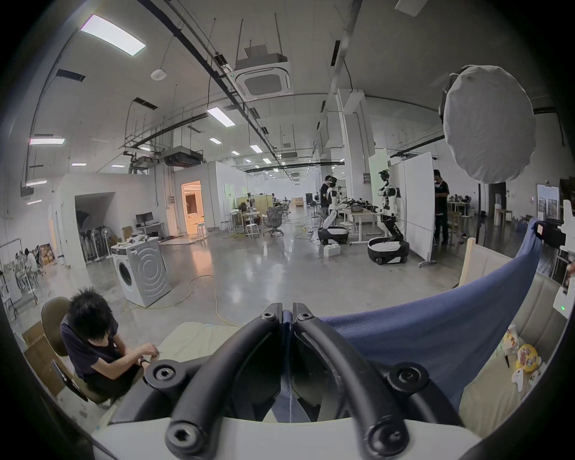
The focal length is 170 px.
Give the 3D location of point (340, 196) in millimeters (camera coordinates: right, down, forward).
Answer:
(1228, -797, 3833)

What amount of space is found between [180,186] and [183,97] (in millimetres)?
4041

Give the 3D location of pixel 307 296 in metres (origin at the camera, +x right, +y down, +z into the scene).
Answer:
(0.241, 0.811, 2.006)

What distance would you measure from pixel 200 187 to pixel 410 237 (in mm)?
7270

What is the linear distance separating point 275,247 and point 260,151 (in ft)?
15.608

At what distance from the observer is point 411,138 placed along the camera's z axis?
536.2 cm

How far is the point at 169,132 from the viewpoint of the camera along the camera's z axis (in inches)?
196.59

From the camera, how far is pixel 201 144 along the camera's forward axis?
19.607 ft

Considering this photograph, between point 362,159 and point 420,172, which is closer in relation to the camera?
point 420,172

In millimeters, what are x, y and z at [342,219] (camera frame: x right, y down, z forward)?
(1457, -314, 4385)

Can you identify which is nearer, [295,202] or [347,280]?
[347,280]

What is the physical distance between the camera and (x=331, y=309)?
1.676 metres

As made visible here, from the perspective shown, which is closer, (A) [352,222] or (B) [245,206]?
(A) [352,222]

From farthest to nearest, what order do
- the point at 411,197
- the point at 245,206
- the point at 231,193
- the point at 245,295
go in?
the point at 231,193
the point at 245,206
the point at 411,197
the point at 245,295

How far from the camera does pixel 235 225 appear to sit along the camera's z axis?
654.8 centimetres

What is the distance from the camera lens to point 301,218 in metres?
6.452

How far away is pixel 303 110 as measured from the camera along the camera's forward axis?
5479 mm

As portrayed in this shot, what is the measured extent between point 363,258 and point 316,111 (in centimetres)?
574.5

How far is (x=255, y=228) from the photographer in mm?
5951

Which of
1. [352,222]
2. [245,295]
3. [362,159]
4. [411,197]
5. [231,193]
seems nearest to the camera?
[245,295]

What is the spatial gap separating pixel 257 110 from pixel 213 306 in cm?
666.4

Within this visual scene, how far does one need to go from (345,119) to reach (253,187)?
4541 millimetres

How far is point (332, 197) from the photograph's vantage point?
369.0 cm
